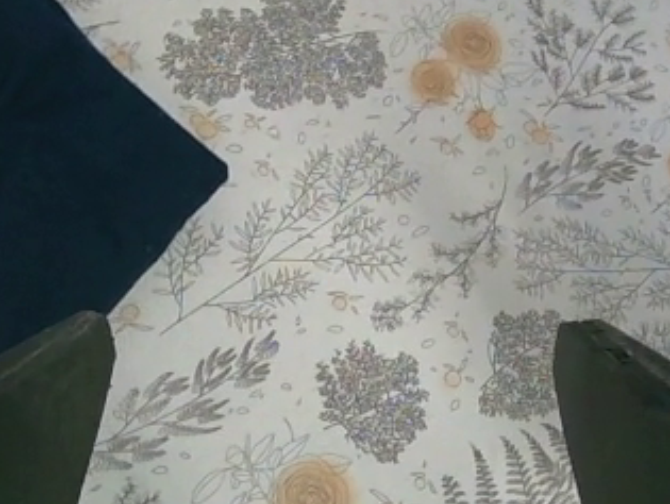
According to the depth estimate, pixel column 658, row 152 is 52.3 cm from the camera.
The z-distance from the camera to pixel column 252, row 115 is 45.7 cm.
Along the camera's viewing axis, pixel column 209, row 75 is 45.9 cm out.
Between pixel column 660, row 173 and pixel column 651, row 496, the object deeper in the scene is pixel column 660, row 173.
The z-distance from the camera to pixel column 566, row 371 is 15.1 cm.
